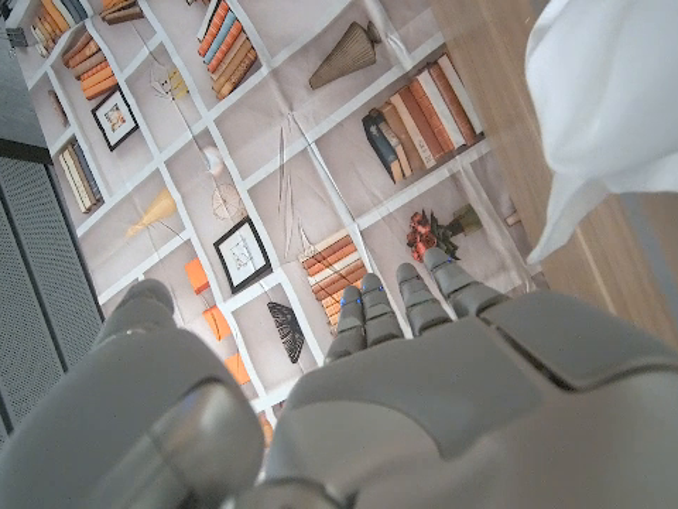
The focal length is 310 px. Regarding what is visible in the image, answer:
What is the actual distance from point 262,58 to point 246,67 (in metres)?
0.034

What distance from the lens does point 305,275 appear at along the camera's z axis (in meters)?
0.557

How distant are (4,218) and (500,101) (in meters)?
1.601

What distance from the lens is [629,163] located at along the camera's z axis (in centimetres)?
9.1

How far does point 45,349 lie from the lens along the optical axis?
111.2cm

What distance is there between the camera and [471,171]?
0.481 m

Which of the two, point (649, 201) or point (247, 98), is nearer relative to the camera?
point (649, 201)

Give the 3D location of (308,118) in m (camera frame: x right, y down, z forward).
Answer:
(-0.053, -0.219, 0.558)

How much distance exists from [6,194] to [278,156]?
1.277 m

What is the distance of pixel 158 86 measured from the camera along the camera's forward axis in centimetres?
65.8

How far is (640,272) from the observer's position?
24.0 cm

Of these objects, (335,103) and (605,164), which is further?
(335,103)

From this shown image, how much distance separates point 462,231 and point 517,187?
0.302ft

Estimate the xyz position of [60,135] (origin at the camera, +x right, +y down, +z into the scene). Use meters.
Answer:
(-0.652, -0.256, 0.747)

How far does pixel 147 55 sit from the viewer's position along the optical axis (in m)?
0.667

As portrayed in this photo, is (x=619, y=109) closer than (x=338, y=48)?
Yes

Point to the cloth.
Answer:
(668,115)

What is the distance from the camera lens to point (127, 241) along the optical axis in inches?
26.94
